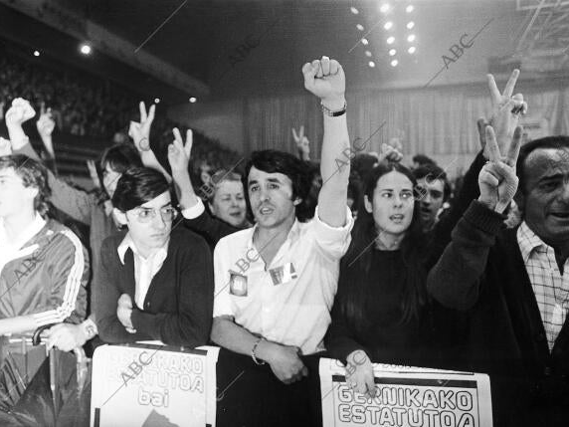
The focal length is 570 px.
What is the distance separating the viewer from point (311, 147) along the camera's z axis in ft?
6.72

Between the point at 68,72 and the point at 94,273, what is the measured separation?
2.82 feet

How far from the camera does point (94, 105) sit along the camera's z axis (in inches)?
94.3

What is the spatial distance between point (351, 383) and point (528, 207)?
854 mm

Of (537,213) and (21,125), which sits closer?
(537,213)

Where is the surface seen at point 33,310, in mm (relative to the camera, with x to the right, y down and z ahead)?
(-1084, 416, 2473)

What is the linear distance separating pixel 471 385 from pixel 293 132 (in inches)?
42.1

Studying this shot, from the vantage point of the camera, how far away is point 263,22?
2162mm

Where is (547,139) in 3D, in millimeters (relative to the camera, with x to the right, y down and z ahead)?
(861, -241, 1885)

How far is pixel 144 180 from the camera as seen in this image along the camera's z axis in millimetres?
2292

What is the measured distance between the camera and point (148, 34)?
2314 mm

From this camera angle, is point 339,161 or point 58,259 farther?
point 58,259

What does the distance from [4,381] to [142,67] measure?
4.86 feet

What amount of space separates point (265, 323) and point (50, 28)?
154 centimetres

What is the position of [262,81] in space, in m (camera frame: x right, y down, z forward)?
(-0.08, -0.50, 2.15)

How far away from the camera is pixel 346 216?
1.98m

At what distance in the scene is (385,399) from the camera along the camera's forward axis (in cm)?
203

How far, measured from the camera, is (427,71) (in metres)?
1.98

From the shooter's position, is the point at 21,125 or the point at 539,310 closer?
the point at 539,310

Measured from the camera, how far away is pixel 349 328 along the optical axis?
202 centimetres

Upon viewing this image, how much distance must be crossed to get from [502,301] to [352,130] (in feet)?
2.50
